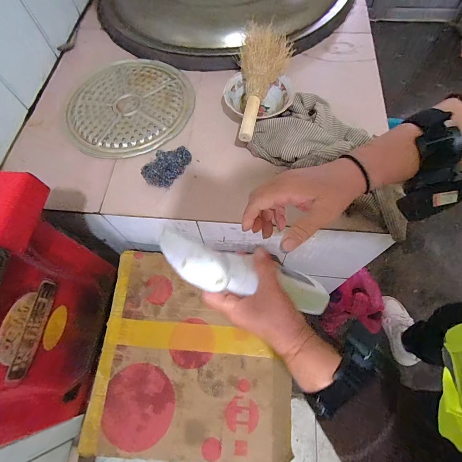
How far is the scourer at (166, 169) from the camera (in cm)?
53.6
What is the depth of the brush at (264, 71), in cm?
55.1
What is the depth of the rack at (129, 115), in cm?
64.6
